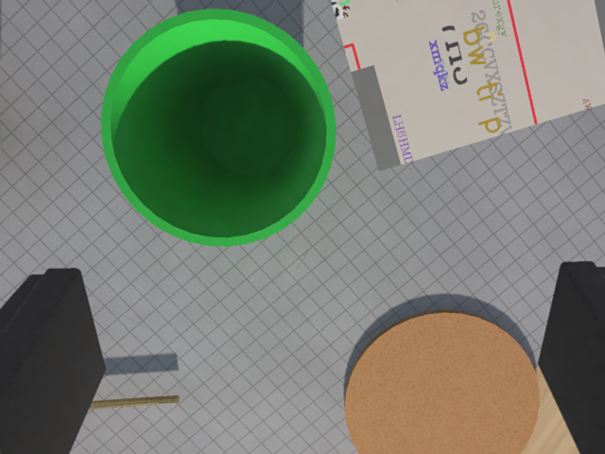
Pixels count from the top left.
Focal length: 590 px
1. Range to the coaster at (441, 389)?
~30.0 centimetres
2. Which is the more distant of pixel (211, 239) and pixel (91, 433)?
pixel (91, 433)
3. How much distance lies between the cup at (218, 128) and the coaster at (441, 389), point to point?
~17.2 centimetres
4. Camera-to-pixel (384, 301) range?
~29.6 centimetres
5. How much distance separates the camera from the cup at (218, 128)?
~27.7 centimetres
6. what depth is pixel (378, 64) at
~27.4 centimetres
